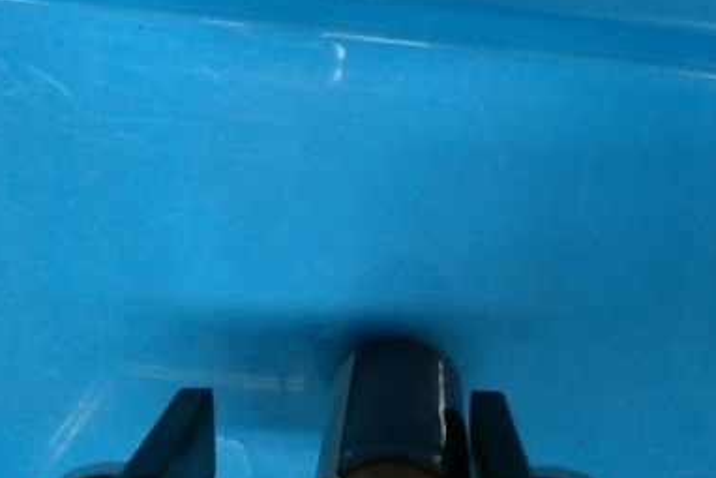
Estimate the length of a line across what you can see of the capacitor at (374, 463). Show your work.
Real span: about 2.7 cm
Edge pixels: (319, 463), (467, 463)
Apparent span = 467 - 319 = 148 px
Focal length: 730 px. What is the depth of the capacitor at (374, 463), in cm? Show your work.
Depth = focal length * real span / apparent span = 730 * 2.7 / 148 = 13.3 cm
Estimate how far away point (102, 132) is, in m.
0.153
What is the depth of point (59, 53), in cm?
14.8
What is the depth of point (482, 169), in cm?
15.1
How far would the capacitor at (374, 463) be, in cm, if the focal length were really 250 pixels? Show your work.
Depth = focal length * real span / apparent span = 250 * 2.7 / 148 = 4.6 cm
